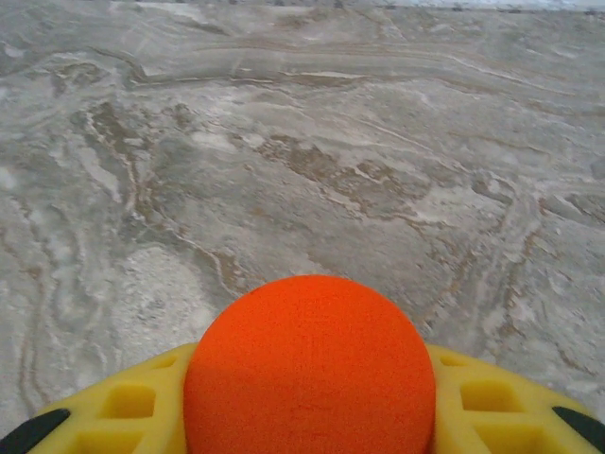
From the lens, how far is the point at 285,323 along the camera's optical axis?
78mm

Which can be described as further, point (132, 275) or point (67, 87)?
point (67, 87)

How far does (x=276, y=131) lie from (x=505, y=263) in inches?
6.95

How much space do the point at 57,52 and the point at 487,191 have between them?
0.409 meters

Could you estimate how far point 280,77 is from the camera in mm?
312

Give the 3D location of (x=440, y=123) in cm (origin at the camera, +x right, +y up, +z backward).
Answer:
(10.0, 7.6, -26.9)

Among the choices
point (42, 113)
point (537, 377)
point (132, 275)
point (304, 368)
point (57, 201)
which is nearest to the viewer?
point (304, 368)

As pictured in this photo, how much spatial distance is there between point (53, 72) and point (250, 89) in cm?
19.6

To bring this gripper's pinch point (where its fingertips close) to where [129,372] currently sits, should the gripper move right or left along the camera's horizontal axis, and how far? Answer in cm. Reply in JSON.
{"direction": "left", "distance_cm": 3.7}

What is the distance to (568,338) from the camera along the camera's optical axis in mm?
182

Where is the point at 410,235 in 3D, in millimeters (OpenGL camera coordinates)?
(64, -5, -220)

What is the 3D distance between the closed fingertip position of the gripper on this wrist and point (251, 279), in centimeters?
12.3

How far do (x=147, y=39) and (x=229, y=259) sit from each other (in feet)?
0.892

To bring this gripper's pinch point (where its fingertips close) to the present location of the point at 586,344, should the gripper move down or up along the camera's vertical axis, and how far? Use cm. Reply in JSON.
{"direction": "down", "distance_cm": 2.2}

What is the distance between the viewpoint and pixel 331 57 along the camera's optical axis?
323mm

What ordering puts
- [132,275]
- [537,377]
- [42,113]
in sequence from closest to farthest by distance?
[537,377]
[132,275]
[42,113]

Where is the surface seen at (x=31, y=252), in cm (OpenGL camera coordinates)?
(-17.4, -1.6, -23.3)

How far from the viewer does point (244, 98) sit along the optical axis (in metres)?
0.300

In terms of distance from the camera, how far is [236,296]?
8.14 inches

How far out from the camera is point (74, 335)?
20.1 centimetres

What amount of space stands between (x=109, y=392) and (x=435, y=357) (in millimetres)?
66

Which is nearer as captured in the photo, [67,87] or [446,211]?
[446,211]

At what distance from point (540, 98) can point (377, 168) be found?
0.470 feet

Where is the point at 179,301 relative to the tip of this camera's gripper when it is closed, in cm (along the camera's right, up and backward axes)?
(-7.1, -0.6, -11.5)

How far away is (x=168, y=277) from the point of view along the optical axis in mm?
217

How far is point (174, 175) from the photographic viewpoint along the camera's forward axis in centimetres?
26.0

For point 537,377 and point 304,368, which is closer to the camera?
point 304,368
